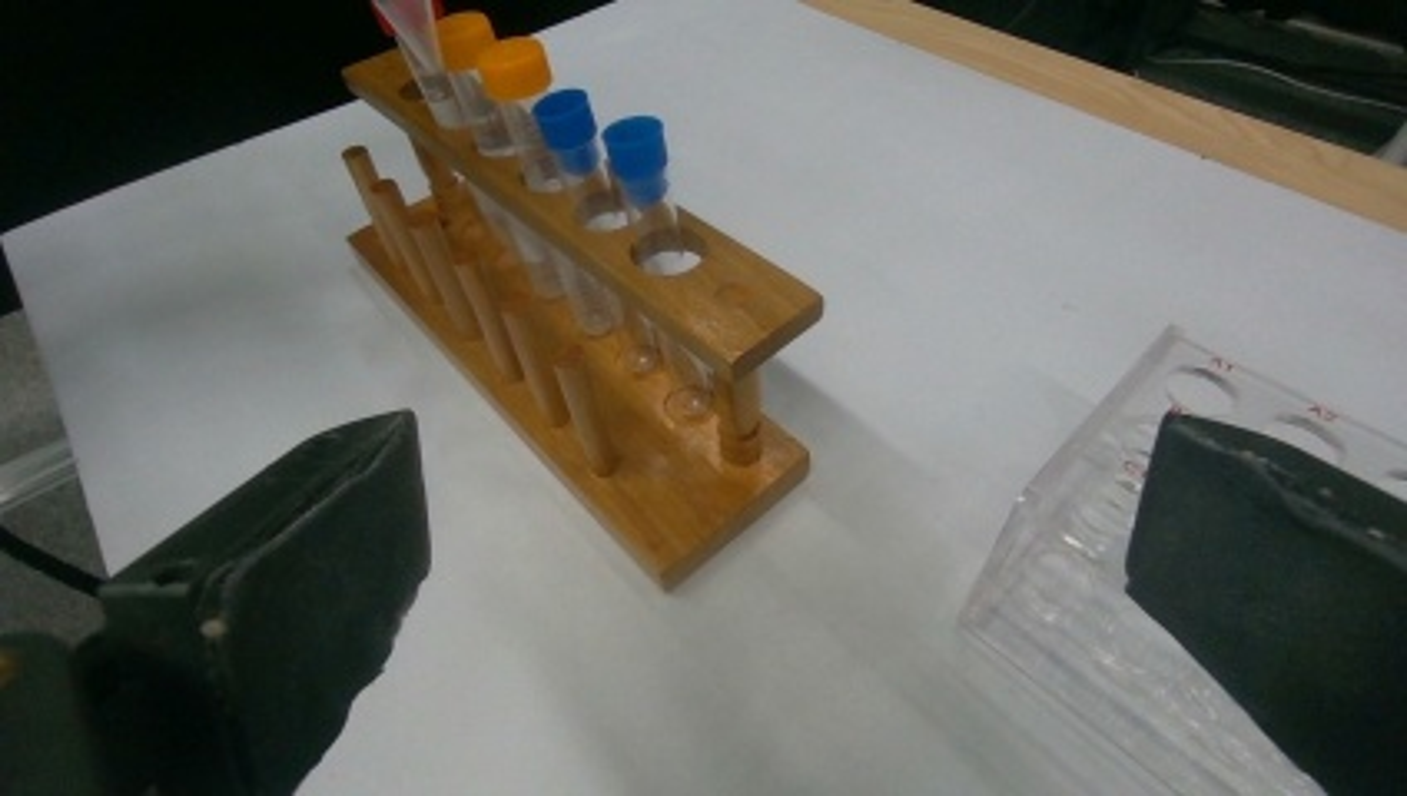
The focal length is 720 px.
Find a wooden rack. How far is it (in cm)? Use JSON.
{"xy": [675, 479], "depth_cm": 24.4}
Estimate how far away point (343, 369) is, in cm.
30.7
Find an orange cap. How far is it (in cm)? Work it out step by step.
Pixel: (516, 71)
Endpoints: (482, 79), (545, 58)
Apparent span = √((545 - 482)² + (79 - 58)²) = 66 px
Real span ≈ 2.0 cm
Distance = focal length · real span / apparent span = 720 · 2.0 / 66 = 21.8 cm
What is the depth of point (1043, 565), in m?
0.224
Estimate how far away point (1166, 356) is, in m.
0.194
